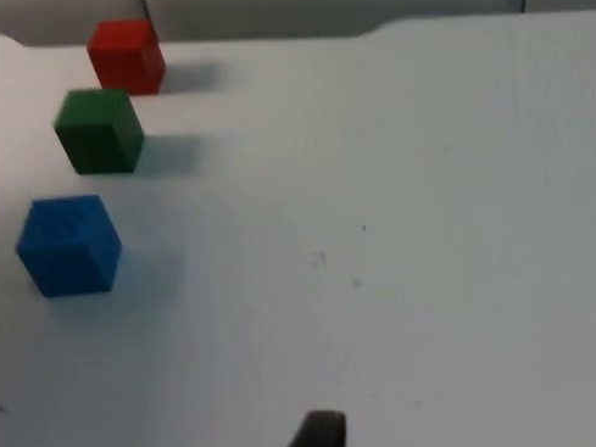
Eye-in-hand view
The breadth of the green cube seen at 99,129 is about 0.07m.
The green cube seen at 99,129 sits 0.60m from the camera.
